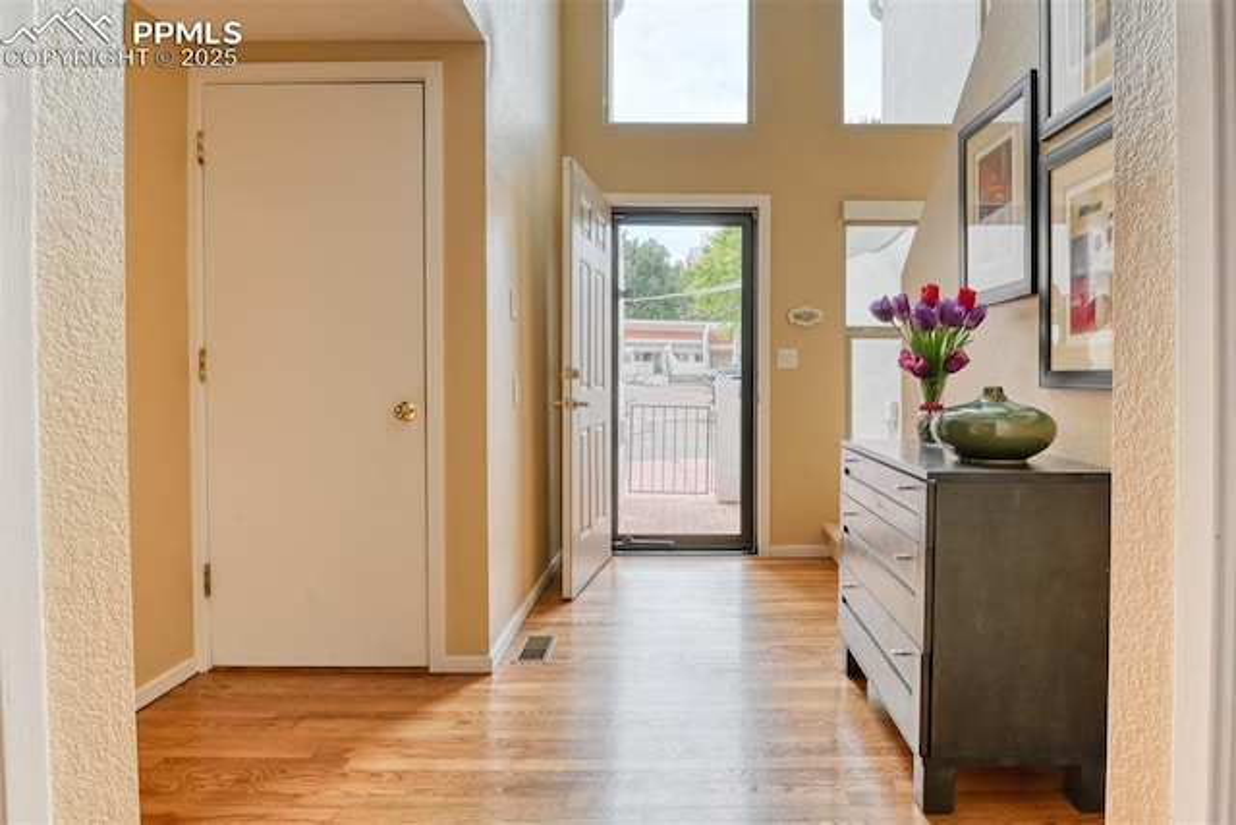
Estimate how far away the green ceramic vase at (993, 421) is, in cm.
183.2
